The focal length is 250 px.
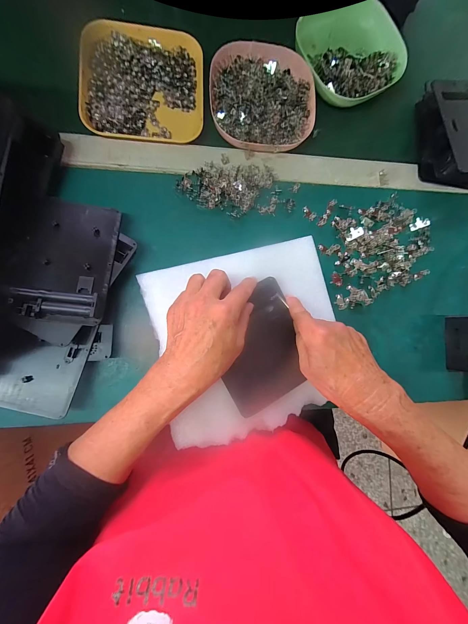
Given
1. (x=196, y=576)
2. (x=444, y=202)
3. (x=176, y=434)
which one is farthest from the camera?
(x=444, y=202)

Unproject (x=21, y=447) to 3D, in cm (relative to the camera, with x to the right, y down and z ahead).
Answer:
(-37.1, 23.6, 44.3)

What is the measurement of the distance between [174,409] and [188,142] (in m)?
0.323

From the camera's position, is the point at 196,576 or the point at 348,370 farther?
the point at 348,370

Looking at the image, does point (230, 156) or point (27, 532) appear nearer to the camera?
point (27, 532)

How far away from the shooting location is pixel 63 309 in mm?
251

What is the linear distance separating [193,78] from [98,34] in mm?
119

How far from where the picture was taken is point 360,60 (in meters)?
0.351

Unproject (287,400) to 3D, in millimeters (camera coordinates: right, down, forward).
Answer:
(66, 109, 312)

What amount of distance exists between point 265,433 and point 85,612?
0.206 metres

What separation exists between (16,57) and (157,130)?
0.285 metres

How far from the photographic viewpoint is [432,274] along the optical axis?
0.361m

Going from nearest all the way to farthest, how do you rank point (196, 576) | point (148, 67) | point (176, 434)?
point (196, 576), point (176, 434), point (148, 67)

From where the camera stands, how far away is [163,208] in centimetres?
31.1

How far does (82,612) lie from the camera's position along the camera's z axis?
6.12 inches

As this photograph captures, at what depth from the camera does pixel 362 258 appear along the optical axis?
349 millimetres

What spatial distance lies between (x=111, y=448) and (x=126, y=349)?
10.7 cm

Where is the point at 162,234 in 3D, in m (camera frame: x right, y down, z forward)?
(-0.089, -0.095, 0.313)

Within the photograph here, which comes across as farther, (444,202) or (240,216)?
(444,202)

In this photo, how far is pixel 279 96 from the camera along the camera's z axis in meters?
0.325

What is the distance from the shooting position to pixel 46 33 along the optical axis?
40.6 centimetres

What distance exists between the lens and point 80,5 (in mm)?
420

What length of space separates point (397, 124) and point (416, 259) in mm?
212
